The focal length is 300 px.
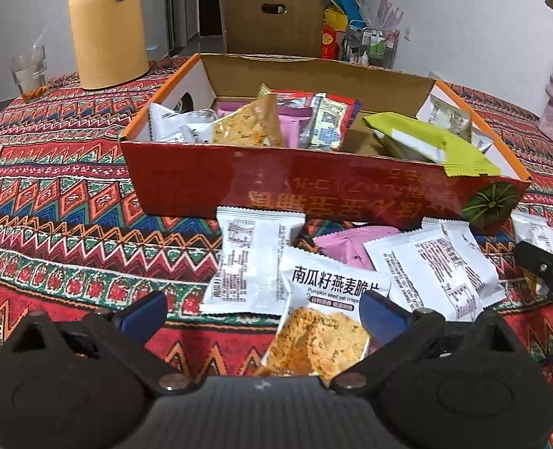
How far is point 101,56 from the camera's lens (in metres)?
0.396

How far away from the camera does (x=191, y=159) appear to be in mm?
186

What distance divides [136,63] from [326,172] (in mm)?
461

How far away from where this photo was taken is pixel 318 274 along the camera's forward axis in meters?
0.164

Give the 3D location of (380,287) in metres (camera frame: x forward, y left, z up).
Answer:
(0.160, -0.058, -0.035)

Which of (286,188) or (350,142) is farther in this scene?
(350,142)

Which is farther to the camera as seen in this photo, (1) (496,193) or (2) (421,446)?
(1) (496,193)

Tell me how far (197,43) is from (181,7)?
0.616 meters

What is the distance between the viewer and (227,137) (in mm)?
194

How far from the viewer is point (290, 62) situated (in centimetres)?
34.2

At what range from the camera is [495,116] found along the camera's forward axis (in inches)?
18.91

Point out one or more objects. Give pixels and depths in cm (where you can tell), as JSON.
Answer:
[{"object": "glass", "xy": [30, 70]}, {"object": "orange thermos", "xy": [107, 21], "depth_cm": 35.8}, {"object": "visible cracker", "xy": [322, 337], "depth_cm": 14.7}, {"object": "open red cardboard box", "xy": [269, 187], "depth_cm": 20.3}]

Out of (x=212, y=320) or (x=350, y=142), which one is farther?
(x=350, y=142)

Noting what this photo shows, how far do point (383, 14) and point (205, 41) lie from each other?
2.732m

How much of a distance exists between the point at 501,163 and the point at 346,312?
21.6cm

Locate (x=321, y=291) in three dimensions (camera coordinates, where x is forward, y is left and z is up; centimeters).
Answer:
(16.1, -2.5, -3.7)

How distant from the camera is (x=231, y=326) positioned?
172 mm

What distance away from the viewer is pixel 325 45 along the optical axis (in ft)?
5.398
